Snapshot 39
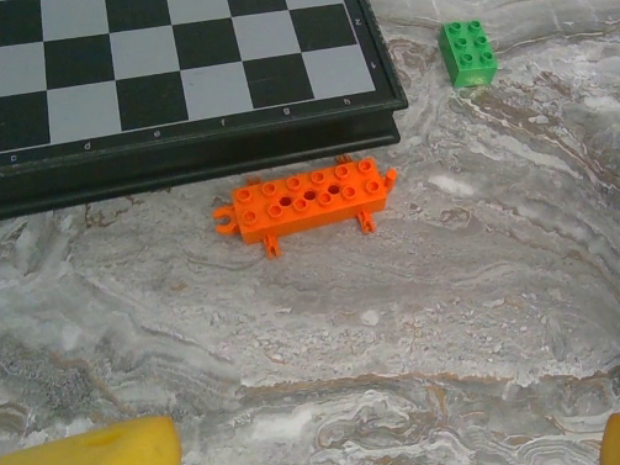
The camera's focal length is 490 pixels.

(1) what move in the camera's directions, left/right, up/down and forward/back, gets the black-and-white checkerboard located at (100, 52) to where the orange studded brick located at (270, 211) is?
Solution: Right 112 mm, then down 104 mm, then back 6 mm
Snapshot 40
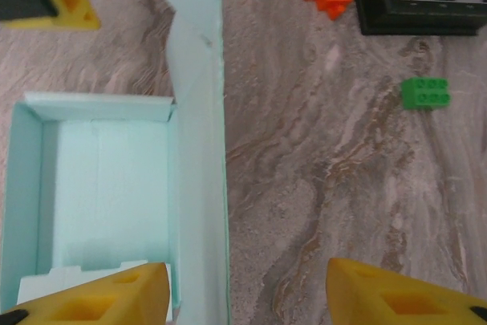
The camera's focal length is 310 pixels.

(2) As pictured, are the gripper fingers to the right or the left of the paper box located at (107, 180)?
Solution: Right
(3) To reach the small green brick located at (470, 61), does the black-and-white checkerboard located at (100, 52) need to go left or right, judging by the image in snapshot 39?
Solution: Right
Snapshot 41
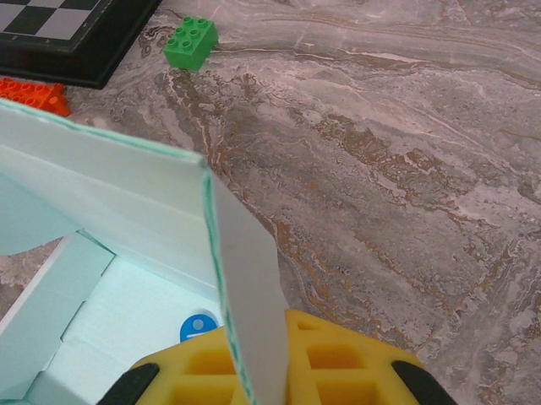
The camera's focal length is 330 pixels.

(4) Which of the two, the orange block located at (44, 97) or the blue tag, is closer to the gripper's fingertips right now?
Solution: The blue tag
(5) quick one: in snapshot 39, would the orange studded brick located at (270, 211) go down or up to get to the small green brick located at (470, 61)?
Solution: Up
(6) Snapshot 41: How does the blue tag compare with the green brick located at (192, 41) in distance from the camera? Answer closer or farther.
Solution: Closer
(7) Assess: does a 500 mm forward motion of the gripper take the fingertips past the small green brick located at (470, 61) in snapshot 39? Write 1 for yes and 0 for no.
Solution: 1
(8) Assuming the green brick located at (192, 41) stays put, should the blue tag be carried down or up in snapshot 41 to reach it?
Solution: Up
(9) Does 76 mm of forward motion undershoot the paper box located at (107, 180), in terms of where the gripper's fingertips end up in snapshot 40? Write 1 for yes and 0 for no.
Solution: 1
